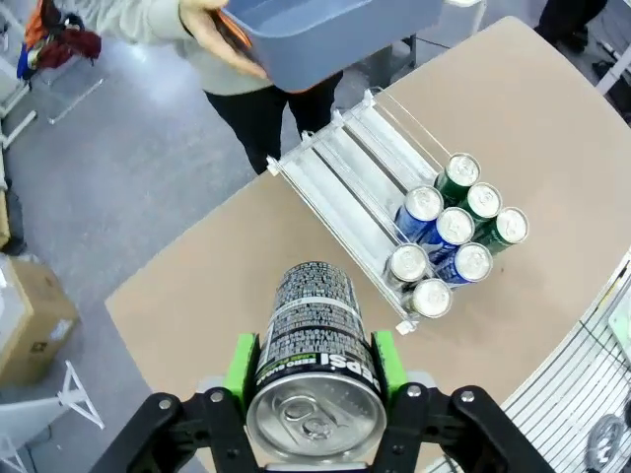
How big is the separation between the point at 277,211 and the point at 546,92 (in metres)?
0.659

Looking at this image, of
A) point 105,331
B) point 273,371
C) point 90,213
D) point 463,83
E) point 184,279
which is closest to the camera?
point 273,371

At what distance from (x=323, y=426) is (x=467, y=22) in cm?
236.8

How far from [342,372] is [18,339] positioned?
1756 mm

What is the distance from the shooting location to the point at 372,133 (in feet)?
2.090

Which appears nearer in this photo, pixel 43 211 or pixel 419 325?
pixel 419 325

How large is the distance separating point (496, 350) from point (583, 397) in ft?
1.225

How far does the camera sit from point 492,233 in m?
0.460

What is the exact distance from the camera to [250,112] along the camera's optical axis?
0.776 m

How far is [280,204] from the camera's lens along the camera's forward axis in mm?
626

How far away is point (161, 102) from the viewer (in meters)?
1.777

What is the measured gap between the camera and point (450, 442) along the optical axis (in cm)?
9.6

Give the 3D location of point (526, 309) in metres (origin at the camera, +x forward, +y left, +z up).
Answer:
(0.544, -0.372, -0.126)

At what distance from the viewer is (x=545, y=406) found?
612 millimetres

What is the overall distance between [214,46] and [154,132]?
160.4 cm

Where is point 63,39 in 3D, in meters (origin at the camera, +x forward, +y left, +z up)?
(1.484, 1.515, 1.190)

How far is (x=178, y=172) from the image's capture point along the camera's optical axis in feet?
5.441

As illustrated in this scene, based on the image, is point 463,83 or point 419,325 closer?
point 419,325

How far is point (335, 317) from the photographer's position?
138 mm

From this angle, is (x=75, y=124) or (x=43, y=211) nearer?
(x=43, y=211)

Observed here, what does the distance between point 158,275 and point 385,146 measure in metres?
0.485

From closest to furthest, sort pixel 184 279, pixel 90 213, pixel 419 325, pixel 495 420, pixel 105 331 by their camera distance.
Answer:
pixel 495 420
pixel 419 325
pixel 184 279
pixel 105 331
pixel 90 213

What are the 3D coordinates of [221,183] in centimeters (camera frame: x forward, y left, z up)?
(162.6, 45.1, 26.0)
